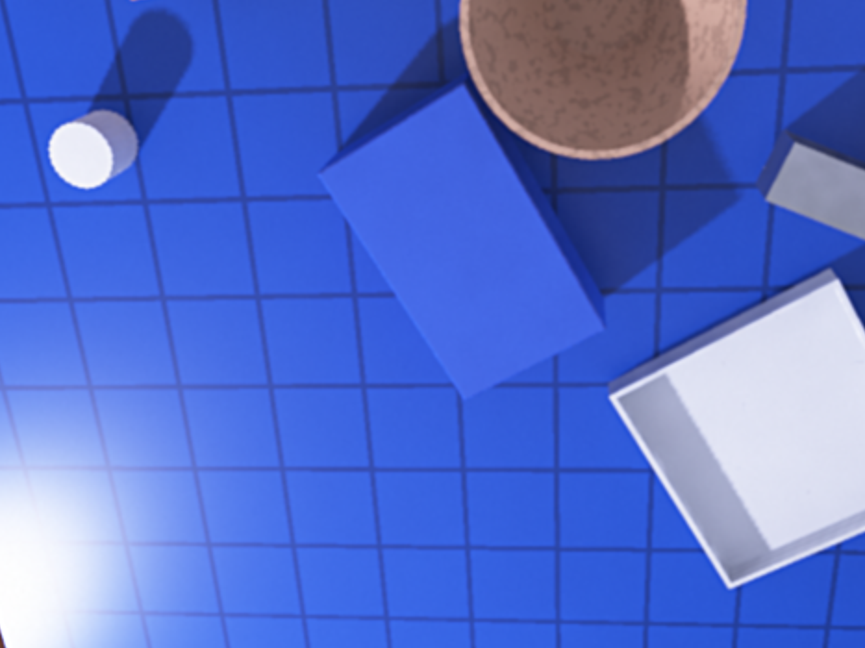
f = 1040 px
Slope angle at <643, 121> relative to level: 64 deg
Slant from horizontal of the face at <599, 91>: 56 deg
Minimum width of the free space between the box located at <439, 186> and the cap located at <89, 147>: 0.08 metres
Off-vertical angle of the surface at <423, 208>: 90 deg
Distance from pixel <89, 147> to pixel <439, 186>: 0.14 metres
